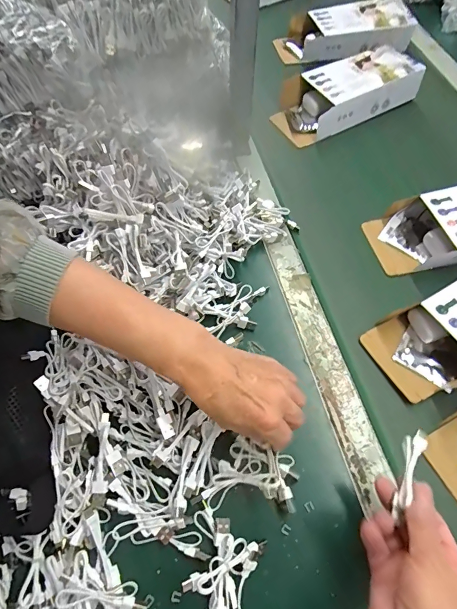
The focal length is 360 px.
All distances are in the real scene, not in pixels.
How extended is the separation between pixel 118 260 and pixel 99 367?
11.8cm

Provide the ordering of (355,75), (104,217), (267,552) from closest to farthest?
(267,552)
(104,217)
(355,75)

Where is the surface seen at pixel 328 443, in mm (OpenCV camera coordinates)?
(103, 144, 377)

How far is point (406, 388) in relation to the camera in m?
0.41

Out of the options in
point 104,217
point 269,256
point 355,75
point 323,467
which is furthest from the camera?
point 355,75

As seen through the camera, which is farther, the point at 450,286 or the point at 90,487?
the point at 450,286

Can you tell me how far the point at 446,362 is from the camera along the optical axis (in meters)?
0.44

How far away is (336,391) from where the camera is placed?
41.0cm

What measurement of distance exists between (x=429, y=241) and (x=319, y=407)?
274mm

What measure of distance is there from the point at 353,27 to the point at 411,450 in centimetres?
74.4

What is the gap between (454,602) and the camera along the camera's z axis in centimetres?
22.9

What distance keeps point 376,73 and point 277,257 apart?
385mm

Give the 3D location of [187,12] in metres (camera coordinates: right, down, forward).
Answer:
(-0.058, -0.414, 0.517)

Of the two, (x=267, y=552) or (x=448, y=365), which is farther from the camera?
(x=448, y=365)

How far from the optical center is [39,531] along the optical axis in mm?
324

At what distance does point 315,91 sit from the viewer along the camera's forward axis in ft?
2.03

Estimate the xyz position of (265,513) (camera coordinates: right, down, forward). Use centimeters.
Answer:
(3.5, 19.9, 34.8)

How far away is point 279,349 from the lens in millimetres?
425

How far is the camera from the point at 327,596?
31.7 cm

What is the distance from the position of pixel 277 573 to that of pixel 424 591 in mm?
138

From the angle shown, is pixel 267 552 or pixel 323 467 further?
pixel 323 467

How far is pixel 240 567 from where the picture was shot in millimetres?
317

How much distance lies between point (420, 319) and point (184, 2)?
1.725 feet
